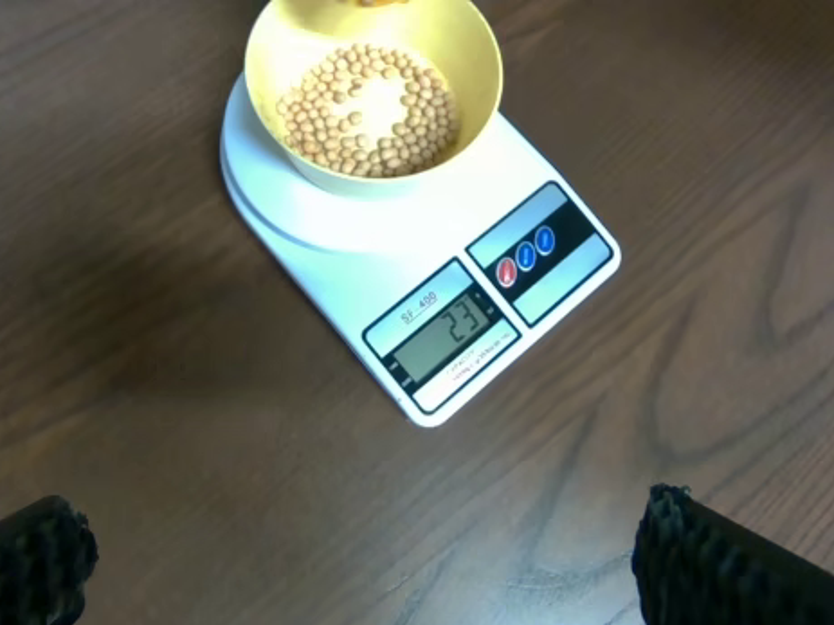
- horizontal and vertical end effector correction for the pale-yellow bowl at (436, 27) (centimeters; count left and up as positive): (-3.6, 7.7)
- fingers to the white scale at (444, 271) forward along the gripper's pointing direction (centimeters): 22.0
- remaining gripper advance to the pale-yellow bowl (centimeters): 26.5
- left or right from the gripper to the white scale: right
- the display at (460, 323) left/right of gripper: right
- forward gripper travel left to the display at (460, 323) (centimeters): 20.5
